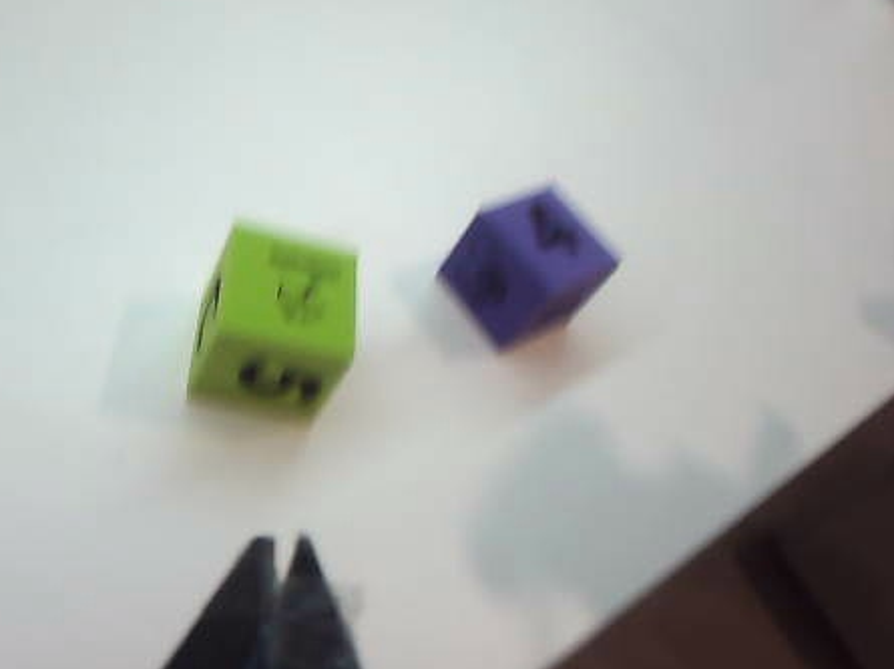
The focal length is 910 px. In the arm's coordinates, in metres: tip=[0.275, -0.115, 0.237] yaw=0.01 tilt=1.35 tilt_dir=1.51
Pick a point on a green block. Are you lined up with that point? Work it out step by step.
Green block: pixel (280, 302)
Going straight down, the gripper lands: below the picture
Offset right in the picture ≈ 0.023 m
Offset up in the picture ≈ 0.172 m
Picture right, in the arm's axes = (cos(yaw), sin(yaw)) = (cos(0.01), sin(0.01)) = (1.000, 0.010)
Picture up, in the arm's axes = (-sin(yaw), cos(yaw)) = (-0.010, 1.000)
Move = offset right · picture right + offset up · picture up = 0.023 · (1.000, 0.010) + 0.172 · (-0.010, 1.000) = (0.021, 0.172) m
Target = tip + move = (0.275, -0.115) + (0.021, 0.172) = (0.296, 0.057) m
Distance to move = √(0.021² + 0.172²) = 0.173 m
Lined up (within 0.02 m)? 0.173 ≥ 0.02, so no
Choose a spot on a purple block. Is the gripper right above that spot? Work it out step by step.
Purple block: pixel (525, 266)
Going straight down, the gripper lands: below the picture
Offset right in the picture ≈ 0.126 m
Offset up in the picture ≈ 0.227 m
Picture right, in the arm's axes = (cos(yaw), sin(yaw)) = (cos(0.01), sin(0.01)) = (1.000, 0.010)
Picture up, in the arm's axes = (-sin(yaw), cos(yaw)) = (-0.010, 1.000)
Move = offset right · picture right + offset up · picture up = 0.126 · (1.000, 0.010) + 0.227 · (-0.010, 1.000) = (0.124, 0.228) m
Target = tip + move = (0.275, -0.115) + (0.124, 0.228) = (0.399, 0.113) m
Distance to move = √(0.124² + 0.228²) = 0.260 m
Lined up (within 0.02 m)? 0.260 ≥ 0.02, so no
